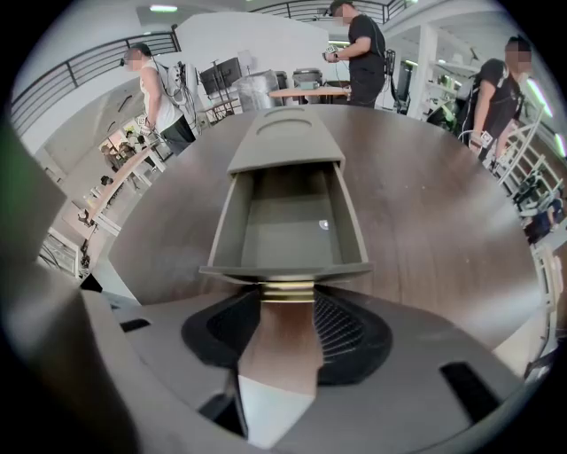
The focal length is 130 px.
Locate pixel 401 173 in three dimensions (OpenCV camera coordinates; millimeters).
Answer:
(205, -87, 181)

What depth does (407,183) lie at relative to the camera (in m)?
0.168

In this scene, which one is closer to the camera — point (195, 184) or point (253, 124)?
point (253, 124)

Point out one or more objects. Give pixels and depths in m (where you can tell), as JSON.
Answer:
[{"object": "brass knob", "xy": [287, 292]}, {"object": "drawer", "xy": [289, 227]}, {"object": "box", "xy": [285, 142], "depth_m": 0.138}]

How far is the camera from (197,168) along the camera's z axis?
287 millimetres

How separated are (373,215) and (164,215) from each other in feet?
1.168

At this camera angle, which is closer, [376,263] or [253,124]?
[376,263]

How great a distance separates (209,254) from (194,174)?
22.9 centimetres

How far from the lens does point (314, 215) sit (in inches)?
5.10

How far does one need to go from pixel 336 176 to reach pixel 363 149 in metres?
0.191

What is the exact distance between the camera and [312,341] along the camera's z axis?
9.5 centimetres

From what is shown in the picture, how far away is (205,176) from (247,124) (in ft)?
1.003

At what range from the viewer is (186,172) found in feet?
0.946

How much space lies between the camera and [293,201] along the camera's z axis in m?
0.138

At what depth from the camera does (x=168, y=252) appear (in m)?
0.164

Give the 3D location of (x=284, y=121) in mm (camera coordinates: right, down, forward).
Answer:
(0, -164, 186)

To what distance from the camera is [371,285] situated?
0.109 m

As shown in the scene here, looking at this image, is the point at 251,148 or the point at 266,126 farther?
the point at 266,126
